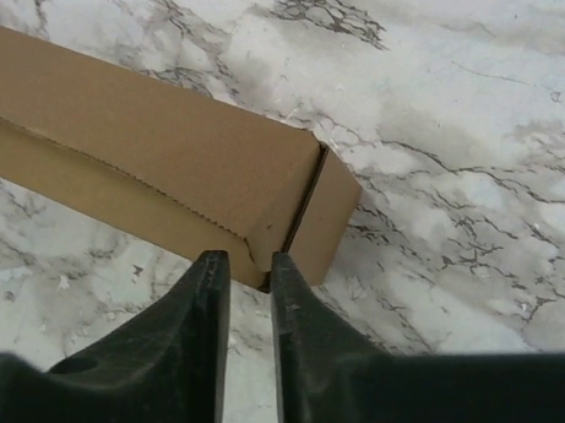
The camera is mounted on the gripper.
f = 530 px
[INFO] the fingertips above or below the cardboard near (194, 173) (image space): Below
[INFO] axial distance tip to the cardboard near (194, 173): 2 cm
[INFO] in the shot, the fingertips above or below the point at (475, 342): Above
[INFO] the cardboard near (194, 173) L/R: Left
